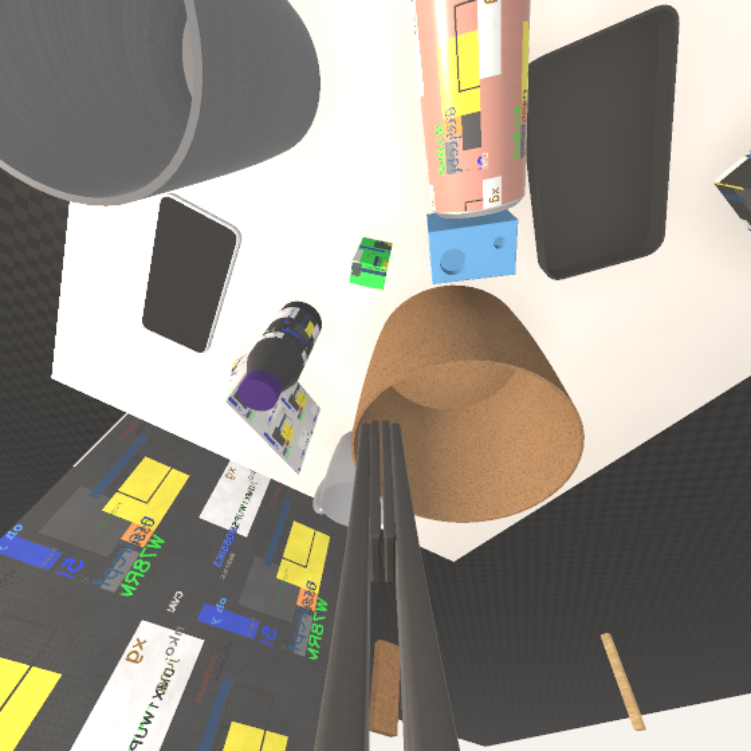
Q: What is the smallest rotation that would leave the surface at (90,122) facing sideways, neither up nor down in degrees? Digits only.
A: 1
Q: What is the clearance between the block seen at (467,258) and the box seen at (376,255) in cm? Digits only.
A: 3.2
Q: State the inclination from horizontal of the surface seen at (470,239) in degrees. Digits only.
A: 0
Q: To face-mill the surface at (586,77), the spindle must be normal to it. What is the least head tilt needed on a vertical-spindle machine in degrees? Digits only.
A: 0
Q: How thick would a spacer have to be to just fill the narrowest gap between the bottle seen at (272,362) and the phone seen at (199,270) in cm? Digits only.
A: 5.5
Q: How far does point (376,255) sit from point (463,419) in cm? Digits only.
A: 20.8
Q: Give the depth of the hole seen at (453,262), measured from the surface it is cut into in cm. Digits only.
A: 0.9
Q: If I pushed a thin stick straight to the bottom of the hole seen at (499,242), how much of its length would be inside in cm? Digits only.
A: 0.9
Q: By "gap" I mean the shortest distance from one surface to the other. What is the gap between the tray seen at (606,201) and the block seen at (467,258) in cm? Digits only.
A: 2.3
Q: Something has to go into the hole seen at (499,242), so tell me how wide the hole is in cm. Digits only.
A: 0.8
